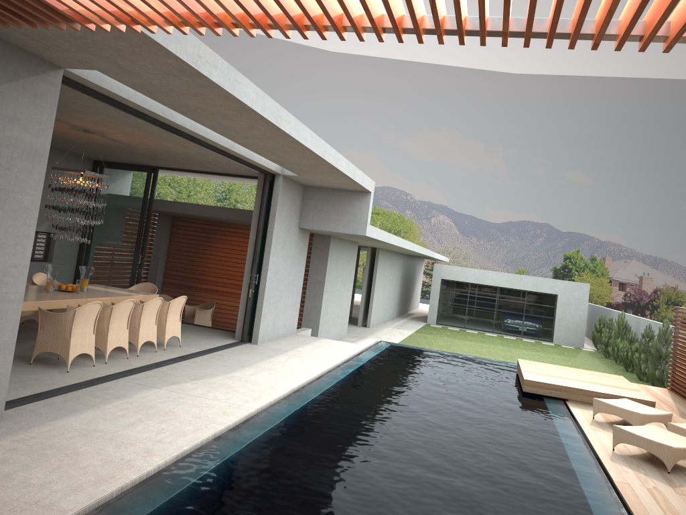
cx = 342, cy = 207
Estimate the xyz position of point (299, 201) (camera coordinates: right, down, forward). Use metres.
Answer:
(-0.93, -0.13, 12.61)

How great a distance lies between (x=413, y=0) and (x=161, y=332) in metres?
7.90

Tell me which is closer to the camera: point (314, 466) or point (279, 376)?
point (314, 466)

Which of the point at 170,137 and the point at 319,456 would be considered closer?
the point at 319,456

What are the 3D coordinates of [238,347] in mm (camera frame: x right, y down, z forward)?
(-1890, 2508, 10673)

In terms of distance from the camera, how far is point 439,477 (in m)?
5.38

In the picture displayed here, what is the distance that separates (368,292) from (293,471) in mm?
17708

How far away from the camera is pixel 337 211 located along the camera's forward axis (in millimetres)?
12569

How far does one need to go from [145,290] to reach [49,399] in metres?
5.07

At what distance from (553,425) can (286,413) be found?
3697 millimetres

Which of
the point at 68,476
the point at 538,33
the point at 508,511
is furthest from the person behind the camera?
the point at 508,511

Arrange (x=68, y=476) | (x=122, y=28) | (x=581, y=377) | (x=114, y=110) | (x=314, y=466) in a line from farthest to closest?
(x=581, y=377)
(x=114, y=110)
(x=314, y=466)
(x=68, y=476)
(x=122, y=28)

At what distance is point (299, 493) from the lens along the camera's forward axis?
4.61 meters

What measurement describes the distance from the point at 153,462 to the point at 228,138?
456cm

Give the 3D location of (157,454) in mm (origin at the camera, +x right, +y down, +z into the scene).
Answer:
(-1565, 2087, 5002)

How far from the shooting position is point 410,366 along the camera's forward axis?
436 inches

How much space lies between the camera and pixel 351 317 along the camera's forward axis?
25132 mm

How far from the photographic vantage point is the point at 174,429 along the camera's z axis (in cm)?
571

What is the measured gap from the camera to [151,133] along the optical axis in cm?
870

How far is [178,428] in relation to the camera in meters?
5.74

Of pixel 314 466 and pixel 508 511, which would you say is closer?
pixel 508 511

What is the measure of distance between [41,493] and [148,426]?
1.68 m

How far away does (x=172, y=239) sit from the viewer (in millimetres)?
16840
